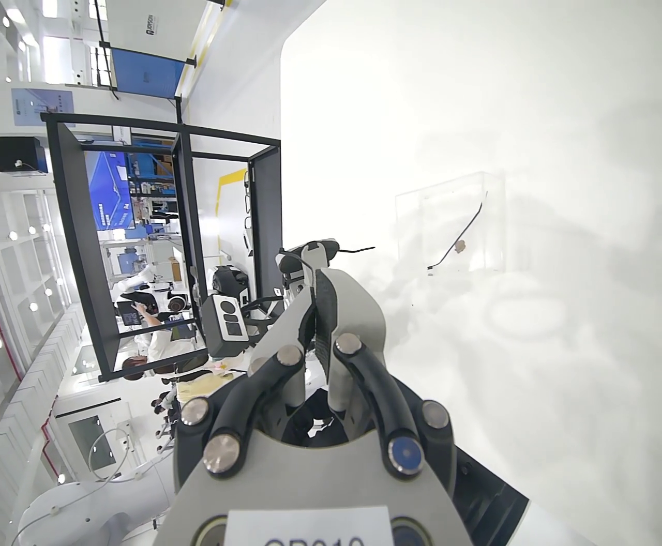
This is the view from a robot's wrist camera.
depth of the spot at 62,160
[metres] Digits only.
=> 0.623
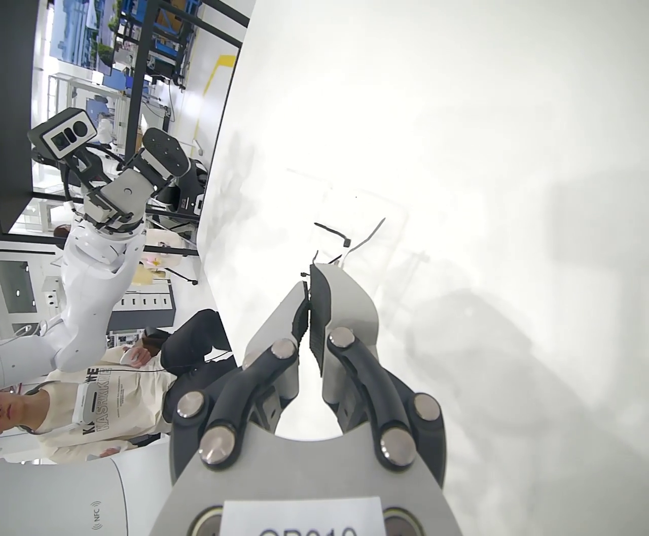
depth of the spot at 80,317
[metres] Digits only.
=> 0.450
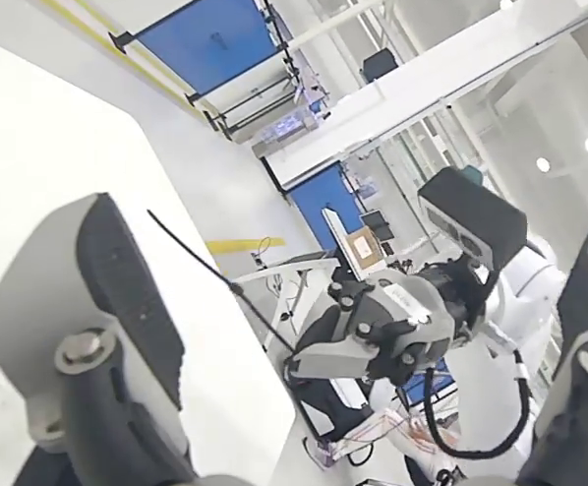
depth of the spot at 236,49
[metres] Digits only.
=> 4.052
